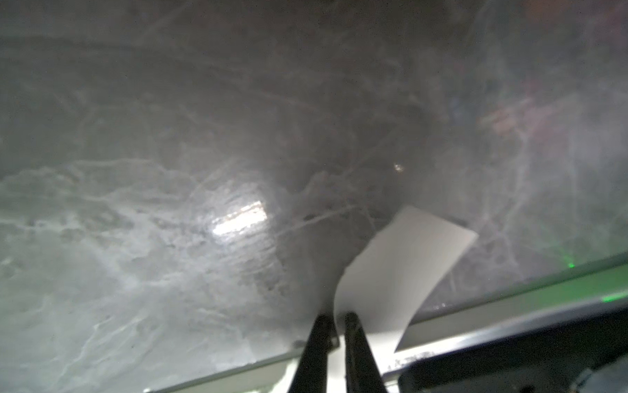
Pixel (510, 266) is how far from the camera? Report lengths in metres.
0.084 metres

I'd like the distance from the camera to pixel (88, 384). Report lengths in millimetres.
118 millimetres

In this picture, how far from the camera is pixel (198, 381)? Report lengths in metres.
0.117 metres

